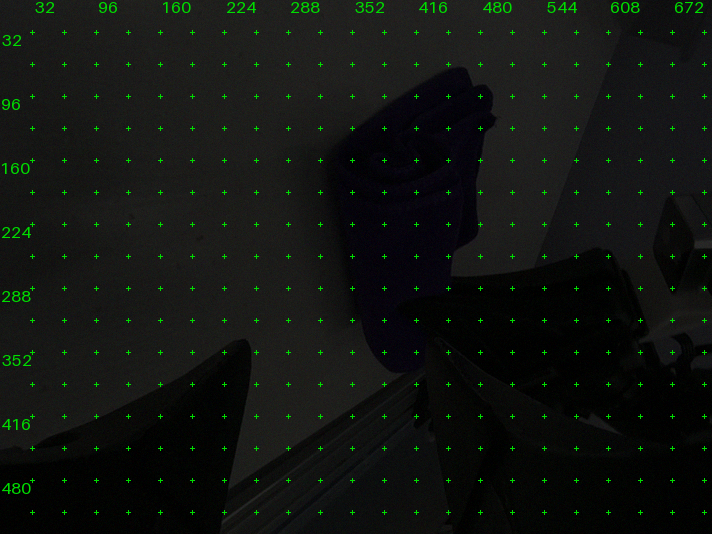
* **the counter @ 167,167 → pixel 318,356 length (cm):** 18.0
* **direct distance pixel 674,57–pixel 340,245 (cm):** 60.4
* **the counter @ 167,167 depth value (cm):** 17.0
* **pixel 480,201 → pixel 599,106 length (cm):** 38.1
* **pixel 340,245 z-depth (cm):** 27.7
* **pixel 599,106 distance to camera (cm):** 65.2
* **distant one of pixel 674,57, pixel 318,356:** pixel 674,57
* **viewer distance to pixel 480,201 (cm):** 42.4
